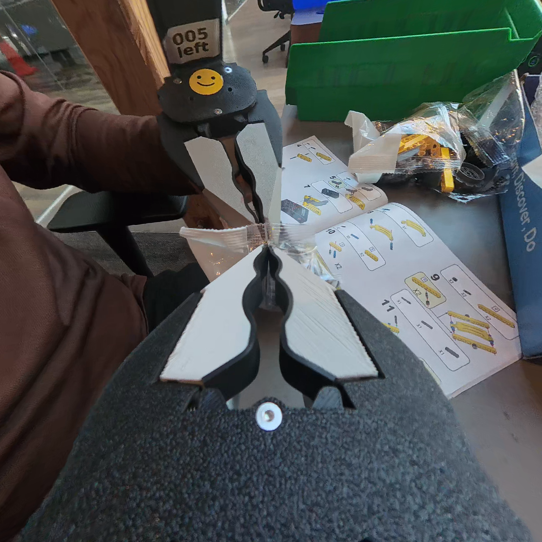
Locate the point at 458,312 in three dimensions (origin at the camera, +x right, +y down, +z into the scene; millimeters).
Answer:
(160, 36, 193)

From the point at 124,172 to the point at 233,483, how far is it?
0.368 metres

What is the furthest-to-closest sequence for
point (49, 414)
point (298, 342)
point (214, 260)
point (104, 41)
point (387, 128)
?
point (104, 41) > point (387, 128) > point (49, 414) > point (214, 260) > point (298, 342)

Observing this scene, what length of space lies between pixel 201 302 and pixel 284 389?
130 mm

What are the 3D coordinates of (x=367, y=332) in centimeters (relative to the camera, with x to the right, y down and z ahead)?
(3.3, 2.1, 7.8)

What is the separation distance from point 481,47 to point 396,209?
0.693ft

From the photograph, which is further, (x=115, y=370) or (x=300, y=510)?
(x=115, y=370)

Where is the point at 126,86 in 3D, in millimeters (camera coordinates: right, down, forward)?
(-398, -507, 626)

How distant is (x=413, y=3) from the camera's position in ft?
1.214

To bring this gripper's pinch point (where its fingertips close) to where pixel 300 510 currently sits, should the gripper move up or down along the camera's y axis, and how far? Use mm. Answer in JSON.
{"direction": "down", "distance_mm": 55}

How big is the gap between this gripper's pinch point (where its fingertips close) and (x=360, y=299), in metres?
0.108

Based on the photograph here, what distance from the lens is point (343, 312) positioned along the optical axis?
0.282ft

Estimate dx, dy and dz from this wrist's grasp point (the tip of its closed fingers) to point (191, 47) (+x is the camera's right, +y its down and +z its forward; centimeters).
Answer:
(-5.6, -14.6, 1.0)

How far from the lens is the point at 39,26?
113.91 inches

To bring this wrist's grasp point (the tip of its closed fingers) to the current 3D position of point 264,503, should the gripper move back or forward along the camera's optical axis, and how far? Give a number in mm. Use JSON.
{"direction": "back", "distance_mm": 113}

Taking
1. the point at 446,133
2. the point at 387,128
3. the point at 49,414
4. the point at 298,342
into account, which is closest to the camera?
the point at 298,342

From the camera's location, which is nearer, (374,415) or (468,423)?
(374,415)

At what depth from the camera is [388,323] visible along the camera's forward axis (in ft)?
0.644

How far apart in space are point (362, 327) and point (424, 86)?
0.389 meters

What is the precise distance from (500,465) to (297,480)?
0.191 metres

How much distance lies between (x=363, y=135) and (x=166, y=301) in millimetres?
358

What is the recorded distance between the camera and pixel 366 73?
1.022ft

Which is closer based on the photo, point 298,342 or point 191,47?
point 298,342

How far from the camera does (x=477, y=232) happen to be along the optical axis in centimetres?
23.4

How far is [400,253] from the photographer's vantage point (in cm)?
22.4

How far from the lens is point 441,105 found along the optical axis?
254mm

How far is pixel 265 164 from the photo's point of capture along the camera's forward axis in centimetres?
16.6
